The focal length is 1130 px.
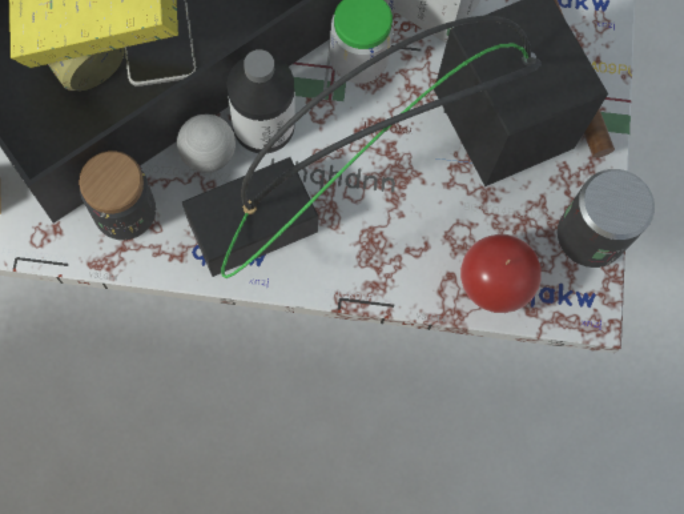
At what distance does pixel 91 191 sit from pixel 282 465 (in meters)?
0.87

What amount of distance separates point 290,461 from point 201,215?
0.81 meters

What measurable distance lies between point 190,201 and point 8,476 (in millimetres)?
898

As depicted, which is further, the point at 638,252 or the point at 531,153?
the point at 638,252

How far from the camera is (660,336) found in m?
1.96

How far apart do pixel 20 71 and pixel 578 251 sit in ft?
2.13

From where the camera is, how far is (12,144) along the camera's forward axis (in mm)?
1238

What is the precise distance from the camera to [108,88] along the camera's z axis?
4.135 feet

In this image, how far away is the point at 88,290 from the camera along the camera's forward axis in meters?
1.95

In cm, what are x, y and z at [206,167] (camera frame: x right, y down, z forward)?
(-14.4, -9.6, 119.9)

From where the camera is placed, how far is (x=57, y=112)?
1.25 m

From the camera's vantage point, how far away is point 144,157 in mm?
1228

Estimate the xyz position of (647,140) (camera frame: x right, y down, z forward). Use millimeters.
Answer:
(549, -210, 2063)

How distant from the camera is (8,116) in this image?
1.25 m

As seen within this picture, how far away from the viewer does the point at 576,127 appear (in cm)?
118.3
